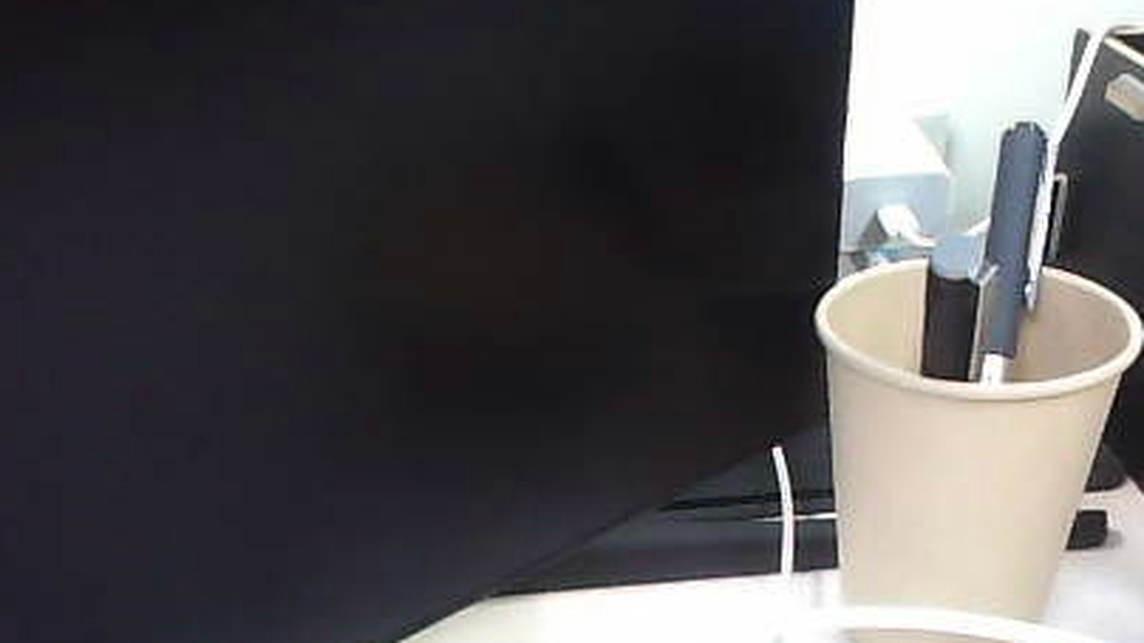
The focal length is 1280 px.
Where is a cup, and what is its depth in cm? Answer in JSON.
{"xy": [961, 477], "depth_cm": 29.6}
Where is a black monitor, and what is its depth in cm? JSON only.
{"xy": [244, 236], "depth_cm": 21.7}
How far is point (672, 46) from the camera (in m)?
0.259
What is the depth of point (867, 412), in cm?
30.1
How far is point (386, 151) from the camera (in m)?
0.228
